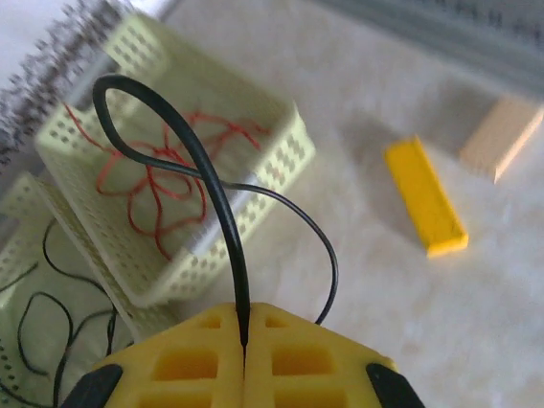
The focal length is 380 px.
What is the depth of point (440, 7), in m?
0.38
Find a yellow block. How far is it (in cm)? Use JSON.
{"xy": [424, 197], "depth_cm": 28.8}
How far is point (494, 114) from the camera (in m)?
0.28
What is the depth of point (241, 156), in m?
0.40
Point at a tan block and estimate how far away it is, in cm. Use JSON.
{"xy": [502, 137], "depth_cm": 27.7}
